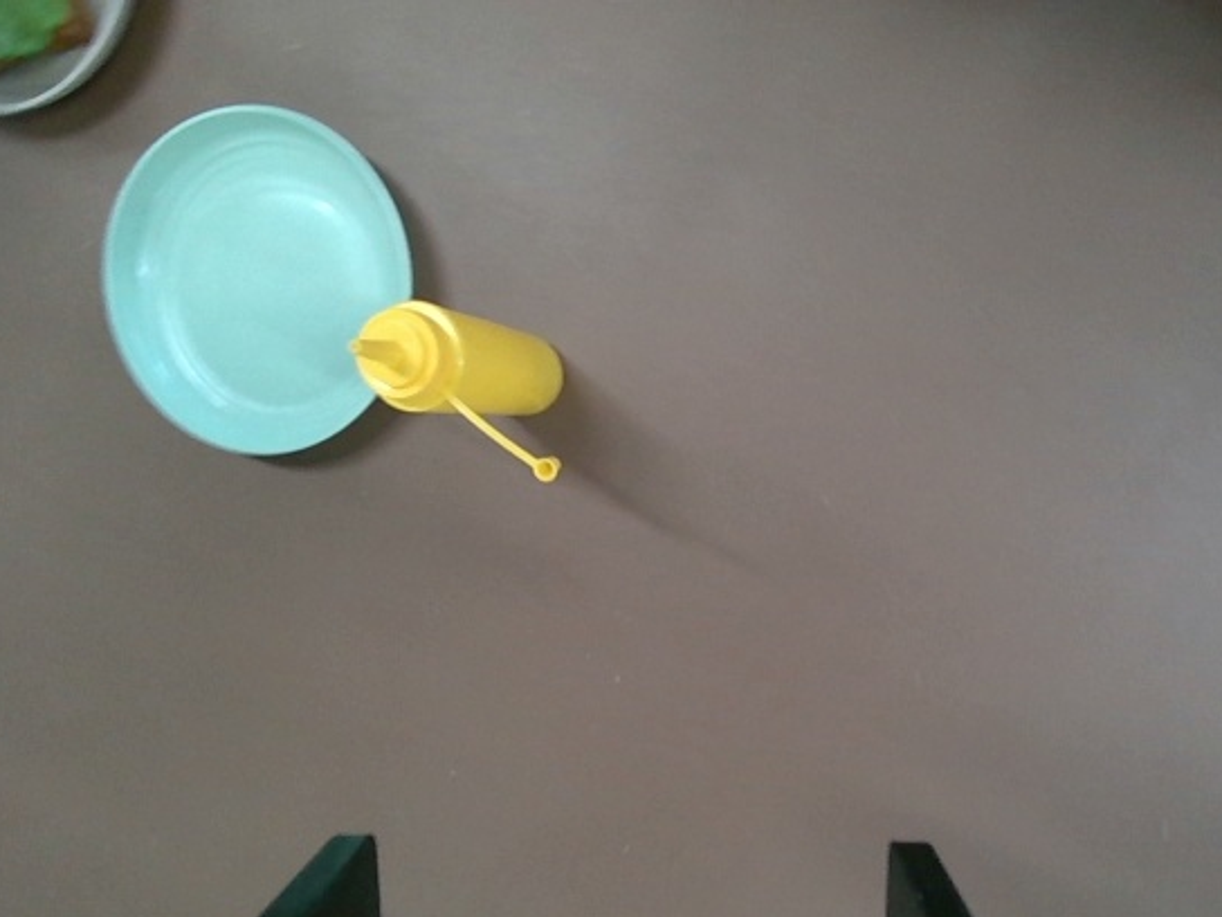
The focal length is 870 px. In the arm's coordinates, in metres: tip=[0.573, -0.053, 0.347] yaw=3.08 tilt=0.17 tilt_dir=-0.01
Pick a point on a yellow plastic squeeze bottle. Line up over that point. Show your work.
Yellow plastic squeeze bottle: pixel (466, 367)
Spot straight below the gripper: (773, 571)
Error right in the image ≈ -0.134 m
Error up in the image ≈ 0.112 m
Image right, in the arm's axes = (cos(yaw), sin(yaw)) = (cos(3.08), sin(3.08)) = (-0.998, 0.062)
Image up, in the arm's axes = (-sin(yaw), cos(yaw)) = (-0.062, -0.998)
Move = error right * image right + error up * image up = -0.134 * (-0.998, 0.062) + 0.112 * (-0.062, -0.998) = (0.127, -0.120) m
New position = tip + move = (0.573, -0.053) + (0.127, -0.120) = (0.700, -0.173) m
Distance to move = sqrt(0.127^2 + (-0.120)^2) = 0.175 m
Lined up before moving (within 0.02 m)? 0.175 >= 0.02, so no
